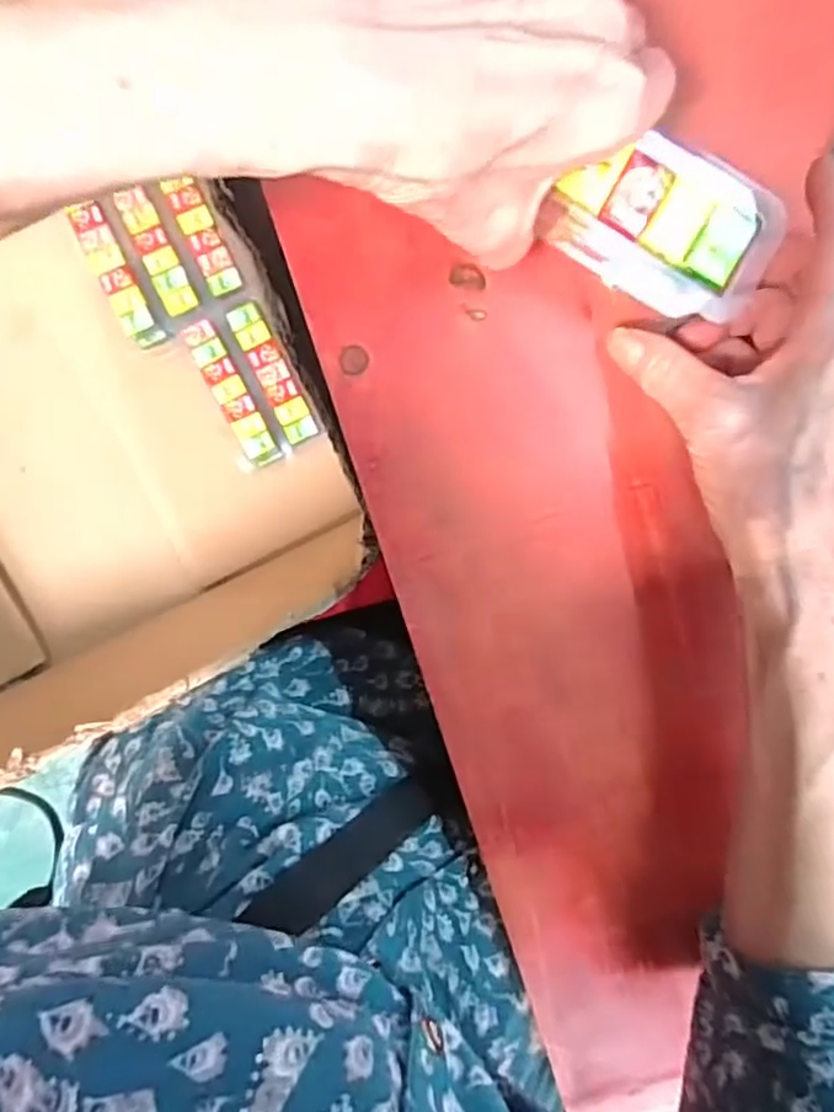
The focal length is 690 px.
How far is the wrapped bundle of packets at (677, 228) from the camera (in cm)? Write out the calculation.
Endpoints: (565, 174), (757, 285)
Physical span: about 7.6 cm
Span in the image = sqrt((757 - 565)^2 + (285 - 174)^2) = 222 px
Depth = focal length * physical span / span in the image = 690 * 7.6 / 222 = 23.6 cm
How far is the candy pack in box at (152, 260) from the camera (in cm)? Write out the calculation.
Endpoints: (125, 190), (186, 315)
Physical span: about 11.4 cm
Span in the image = sqrt((186 - 125)^2 + (315 - 190)^2) = 139 px
Depth = focal length * physical span / span in the image = 690 * 11.4 / 139 = 56.6 cm
